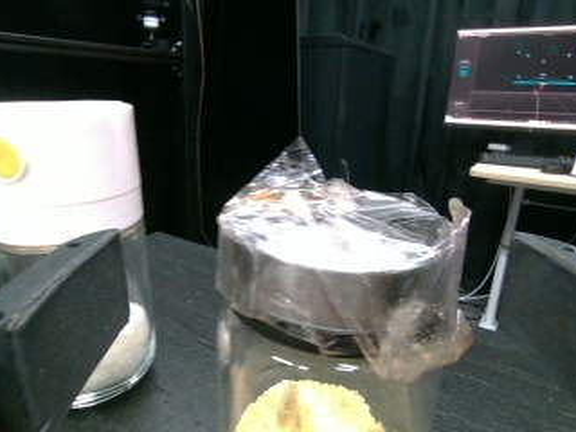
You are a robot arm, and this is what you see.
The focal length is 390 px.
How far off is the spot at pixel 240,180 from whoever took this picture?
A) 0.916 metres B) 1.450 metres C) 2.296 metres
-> B
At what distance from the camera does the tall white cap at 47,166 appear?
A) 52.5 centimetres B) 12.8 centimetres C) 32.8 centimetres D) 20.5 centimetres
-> B
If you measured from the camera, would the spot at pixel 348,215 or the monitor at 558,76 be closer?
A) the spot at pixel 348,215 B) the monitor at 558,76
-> A
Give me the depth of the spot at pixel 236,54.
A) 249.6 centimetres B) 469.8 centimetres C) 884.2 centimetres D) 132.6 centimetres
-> D
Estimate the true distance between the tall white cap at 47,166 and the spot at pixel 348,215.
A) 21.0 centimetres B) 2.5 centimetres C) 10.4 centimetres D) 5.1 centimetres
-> C
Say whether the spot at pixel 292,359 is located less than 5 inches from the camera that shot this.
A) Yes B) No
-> A
